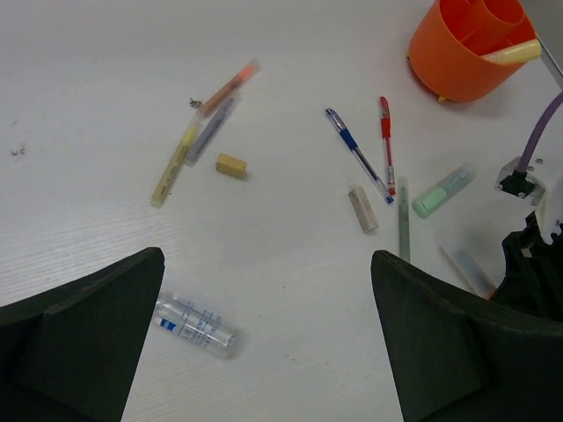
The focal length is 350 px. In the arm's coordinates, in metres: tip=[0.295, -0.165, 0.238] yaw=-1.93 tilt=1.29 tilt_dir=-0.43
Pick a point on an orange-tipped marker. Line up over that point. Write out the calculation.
Orange-tipped marker: at (230, 86)
Spot straight below the gripper: (223, 315)
Error right in the picture ≈ -0.011 m, ignoring height (the point only appears right of the landing spot because of the viewpoint)
Error up in the picture ≈ 0.282 m
Picture right, in the arm's axes = (cos(yaw), sin(yaw)) = (cos(-1.93), sin(-1.93)) = (-0.352, -0.936)
Picture up, in the arm's axes = (-sin(yaw), cos(yaw)) = (0.936, -0.352)
Move = error right · picture right + error up · picture up = -0.011 · (-0.352, -0.936) + 0.282 · (0.936, -0.352) = (0.268, -0.089) m
New position = tip + move = (0.295, -0.165) + (0.268, -0.089) = (0.563, -0.254) m
Length of the move = √(0.268² + (-0.089)²) = 0.282 m
Lined up to begin with (within 0.02 m)? 0.282 ≥ 0.02, so no
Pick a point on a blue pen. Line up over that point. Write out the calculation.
Blue pen: at (356, 152)
Spot straight below the gripper: (223, 315)
Error right in the picture ≈ 0.156 m
Error up in the picture ≈ 0.208 m
Picture right, in the arm's axes = (cos(yaw), sin(yaw)) = (cos(-1.93), sin(-1.93)) = (-0.352, -0.936)
Picture up, in the arm's axes = (-sin(yaw), cos(yaw)) = (0.936, -0.352)
Move = error right · picture right + error up · picture up = 0.156 · (-0.352, -0.936) + 0.208 · (0.936, -0.352) = (0.140, -0.219) m
New position = tip + move = (0.295, -0.165) + (0.140, -0.219) = (0.435, -0.384) m
Length of the move = √(0.140² + (-0.219)²) = 0.260 m
Lined up to begin with (within 0.02 m)? 0.260 ≥ 0.02, so no
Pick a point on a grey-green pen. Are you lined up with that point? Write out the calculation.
Grey-green pen: at (404, 221)
Spot straight below the gripper: (223, 315)
Error right in the picture ≈ 0.213 m
Error up in the picture ≈ 0.118 m
Picture right, in the arm's axes = (cos(yaw), sin(yaw)) = (cos(-1.93), sin(-1.93)) = (-0.352, -0.936)
Picture up, in the arm's axes = (-sin(yaw), cos(yaw)) = (0.936, -0.352)
Move = error right · picture right + error up · picture up = 0.213 · (-0.352, -0.936) + 0.118 · (0.936, -0.352) = (0.035, -0.241) m
New position = tip + move = (0.295, -0.165) + (0.035, -0.241) = (0.330, -0.406) m
Length of the move = √(0.035² + (-0.241)²) = 0.244 m
Lined up (within 0.02 m)? 0.244 ≥ 0.02, so no
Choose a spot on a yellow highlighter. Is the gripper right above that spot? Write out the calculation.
Yellow highlighter: at (173, 168)
Spot straight below the gripper: (223, 315)
Error right in the picture ≈ -0.067 m
Error up in the picture ≈ 0.155 m
Picture right, in the arm's axes = (cos(yaw), sin(yaw)) = (cos(-1.93), sin(-1.93)) = (-0.352, -0.936)
Picture up, in the arm's axes = (-sin(yaw), cos(yaw)) = (0.936, -0.352)
Move = error right · picture right + error up · picture up = -0.067 · (-0.352, -0.936) + 0.155 · (0.936, -0.352) = (0.169, 0.008) m
New position = tip + move = (0.295, -0.165) + (0.169, 0.008) = (0.464, -0.157) m
Length of the move = √(0.169² + 0.008²) = 0.169 m
Lined up (within 0.02 m)? 0.169 ≥ 0.02, so no
